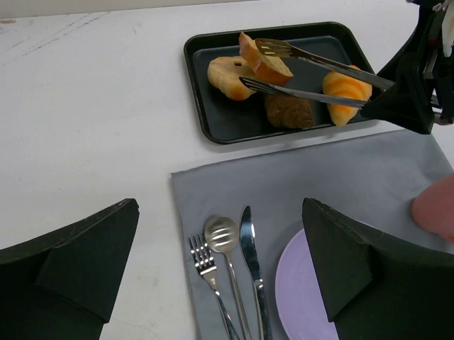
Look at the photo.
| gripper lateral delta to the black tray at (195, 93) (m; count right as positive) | -0.05 |
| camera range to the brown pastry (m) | 0.42 |
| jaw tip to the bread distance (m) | 0.31 |
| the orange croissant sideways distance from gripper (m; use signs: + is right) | 0.20 |
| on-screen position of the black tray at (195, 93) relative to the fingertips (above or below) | above |
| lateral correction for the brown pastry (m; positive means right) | 0.10 |
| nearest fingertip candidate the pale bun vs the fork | fork |
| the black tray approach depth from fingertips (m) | 0.32 |
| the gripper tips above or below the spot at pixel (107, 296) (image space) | above |
